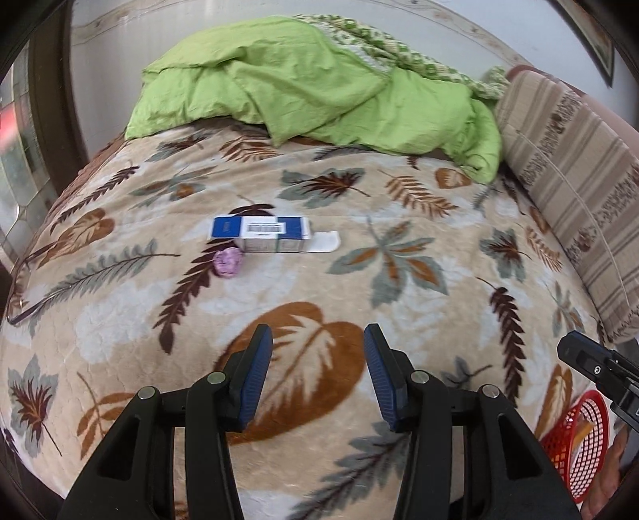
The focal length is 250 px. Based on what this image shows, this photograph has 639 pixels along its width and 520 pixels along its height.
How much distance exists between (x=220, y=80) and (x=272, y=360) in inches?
21.86

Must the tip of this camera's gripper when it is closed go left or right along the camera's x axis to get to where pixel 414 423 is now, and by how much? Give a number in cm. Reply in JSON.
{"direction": "right", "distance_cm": 2.9}

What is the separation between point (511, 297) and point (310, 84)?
1.826 ft

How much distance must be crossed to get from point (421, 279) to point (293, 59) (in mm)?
509

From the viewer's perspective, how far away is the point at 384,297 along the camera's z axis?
0.266 metres

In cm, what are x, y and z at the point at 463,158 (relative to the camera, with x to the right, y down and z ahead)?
(43.6, -32.4, 59.1)

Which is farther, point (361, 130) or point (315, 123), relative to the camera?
point (361, 130)

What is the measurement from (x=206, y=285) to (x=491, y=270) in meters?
0.398

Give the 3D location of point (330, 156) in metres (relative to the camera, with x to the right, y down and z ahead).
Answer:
(0.024, -0.229, 0.474)

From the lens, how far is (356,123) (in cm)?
52.3

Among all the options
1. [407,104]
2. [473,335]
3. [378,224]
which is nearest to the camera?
[473,335]

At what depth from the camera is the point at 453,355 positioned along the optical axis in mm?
220

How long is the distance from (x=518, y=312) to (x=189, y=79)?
793 millimetres

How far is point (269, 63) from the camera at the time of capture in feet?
1.279

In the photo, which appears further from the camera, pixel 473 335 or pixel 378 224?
pixel 378 224

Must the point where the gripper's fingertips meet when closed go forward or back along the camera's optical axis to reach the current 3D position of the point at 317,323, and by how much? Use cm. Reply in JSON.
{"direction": "forward", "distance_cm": 10.1}

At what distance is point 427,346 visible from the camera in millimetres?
226

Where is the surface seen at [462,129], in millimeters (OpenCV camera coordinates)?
(432, -410, 558)

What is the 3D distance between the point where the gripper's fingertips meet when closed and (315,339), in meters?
0.094

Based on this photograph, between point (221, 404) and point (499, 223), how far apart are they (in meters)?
0.562

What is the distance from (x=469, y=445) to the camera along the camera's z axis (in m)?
0.047

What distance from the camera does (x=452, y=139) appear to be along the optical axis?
0.569m

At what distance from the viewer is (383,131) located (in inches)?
20.80

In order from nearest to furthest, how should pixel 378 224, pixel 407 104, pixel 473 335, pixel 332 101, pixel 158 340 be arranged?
1. pixel 158 340
2. pixel 473 335
3. pixel 378 224
4. pixel 332 101
5. pixel 407 104

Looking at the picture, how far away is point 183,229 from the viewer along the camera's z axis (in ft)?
0.933

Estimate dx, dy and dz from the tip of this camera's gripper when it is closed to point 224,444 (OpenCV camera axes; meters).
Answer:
(-0.026, 0.016, -0.078)

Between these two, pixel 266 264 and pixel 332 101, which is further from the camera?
pixel 332 101
